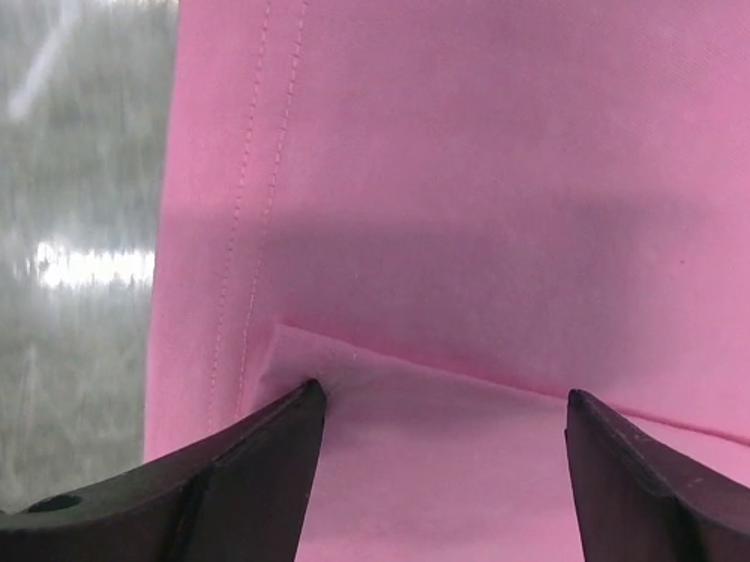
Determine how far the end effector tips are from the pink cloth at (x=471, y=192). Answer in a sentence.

It's 5.2 centimetres.

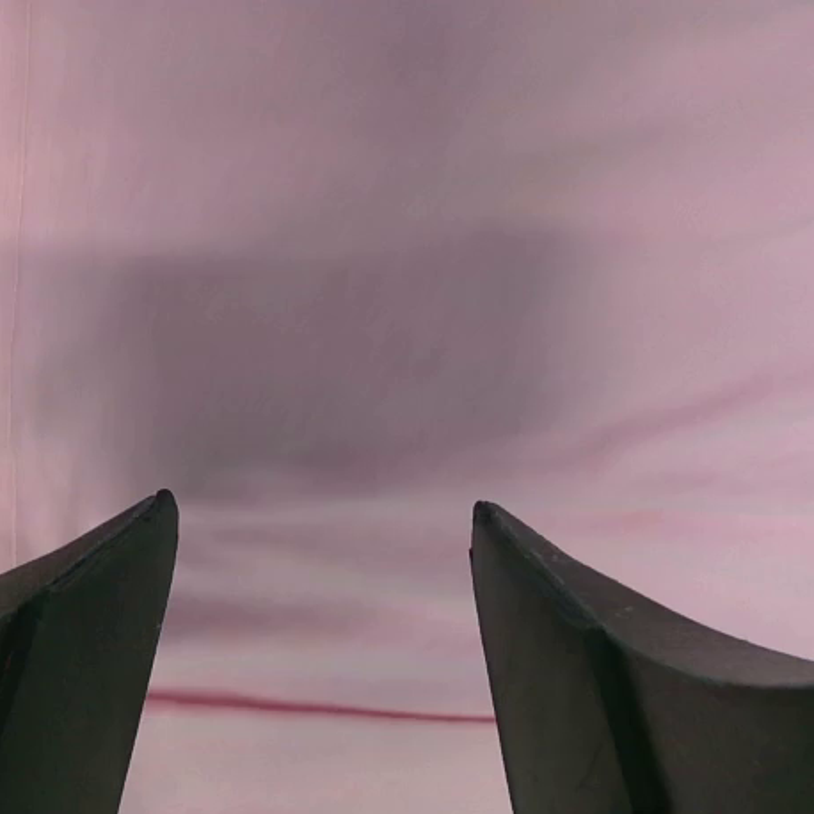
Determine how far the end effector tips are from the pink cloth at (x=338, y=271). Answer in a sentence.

It's 5.1 centimetres.

